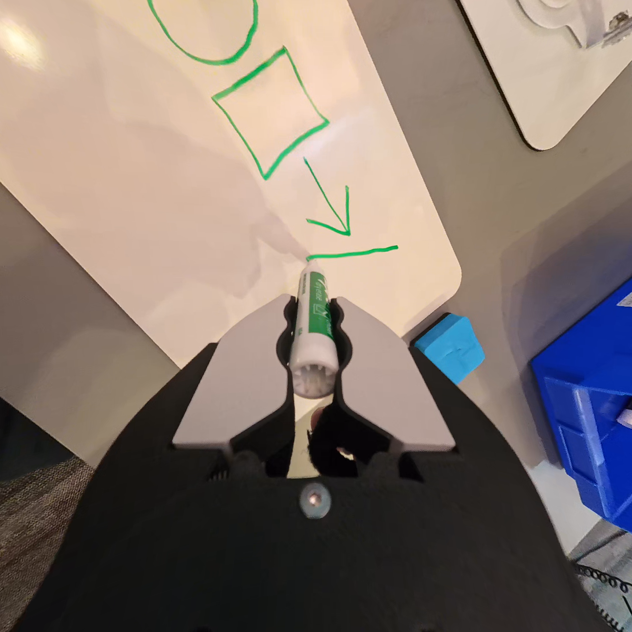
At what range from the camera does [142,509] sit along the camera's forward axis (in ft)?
0.168

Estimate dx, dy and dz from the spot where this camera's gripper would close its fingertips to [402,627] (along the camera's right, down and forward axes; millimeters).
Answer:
(13, 52, -107)

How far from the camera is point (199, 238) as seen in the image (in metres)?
0.169

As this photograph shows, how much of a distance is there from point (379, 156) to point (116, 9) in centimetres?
16.7

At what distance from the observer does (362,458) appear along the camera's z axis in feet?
0.240

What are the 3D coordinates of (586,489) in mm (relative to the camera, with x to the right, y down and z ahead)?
(299, 192, 294)

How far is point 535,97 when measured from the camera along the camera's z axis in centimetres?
22.4

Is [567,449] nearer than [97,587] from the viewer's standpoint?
No

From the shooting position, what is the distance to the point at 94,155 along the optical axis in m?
0.147

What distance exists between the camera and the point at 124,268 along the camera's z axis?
0.524 ft

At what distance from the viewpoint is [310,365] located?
9.0 centimetres

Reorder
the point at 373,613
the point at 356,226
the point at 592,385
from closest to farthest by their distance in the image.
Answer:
the point at 373,613
the point at 356,226
the point at 592,385

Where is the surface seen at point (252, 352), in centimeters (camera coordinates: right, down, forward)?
(-2.2, 1.2, 9.0)

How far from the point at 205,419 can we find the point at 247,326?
4.1cm

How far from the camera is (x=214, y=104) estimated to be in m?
0.159

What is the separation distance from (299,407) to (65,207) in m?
0.194

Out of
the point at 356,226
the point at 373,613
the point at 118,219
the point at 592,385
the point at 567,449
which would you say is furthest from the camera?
the point at 567,449

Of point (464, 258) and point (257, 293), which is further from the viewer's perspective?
point (464, 258)

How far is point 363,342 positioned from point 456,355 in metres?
0.166

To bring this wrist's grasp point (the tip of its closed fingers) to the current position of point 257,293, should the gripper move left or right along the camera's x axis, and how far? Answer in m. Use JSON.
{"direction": "left", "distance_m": 0.040}

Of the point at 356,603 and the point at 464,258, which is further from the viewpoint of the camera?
the point at 464,258

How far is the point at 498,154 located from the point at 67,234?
31.9 centimetres

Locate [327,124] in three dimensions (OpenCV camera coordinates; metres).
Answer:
(0.008, -0.130, 0.181)

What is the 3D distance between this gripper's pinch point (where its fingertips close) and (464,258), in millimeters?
166

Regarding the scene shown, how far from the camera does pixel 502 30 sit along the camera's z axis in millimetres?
205

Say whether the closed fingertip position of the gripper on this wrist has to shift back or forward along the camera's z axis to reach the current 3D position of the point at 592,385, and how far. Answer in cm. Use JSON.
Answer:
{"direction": "forward", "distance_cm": 7.7}

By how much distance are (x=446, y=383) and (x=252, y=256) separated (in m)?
0.144
